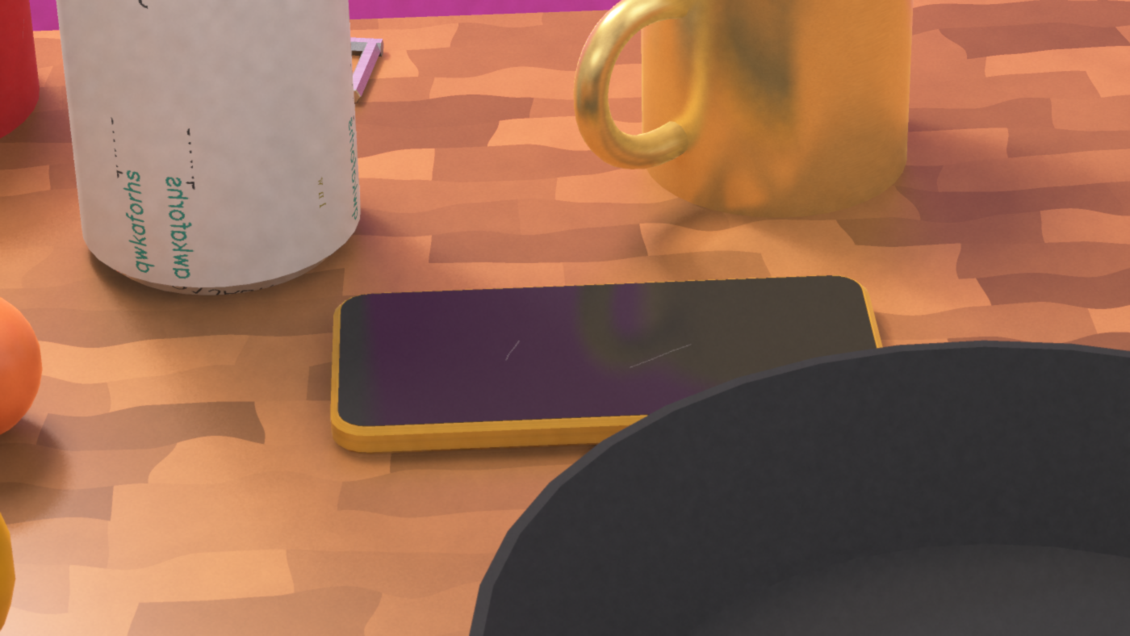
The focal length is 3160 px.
The distance between the lens and the hex key located at (365, 61) is 99.0 centimeters.
Going straight from the hex key located at (365, 61) to point (726, 27) covers 15.2 centimeters.
In the real scene, the phone located at (568, 356) and the mug located at (757, 100) are separated by 10.7 centimeters, point to point.
In the real scene, point (607, 6) and point (726, 83) are separated by 30.6 centimeters, point to point.
Comparing point (652, 279) with point (54, 37), the object at greater depth is point (54, 37).
A straight line from point (652, 279) to point (230, 263) would be 11.7 centimeters long.
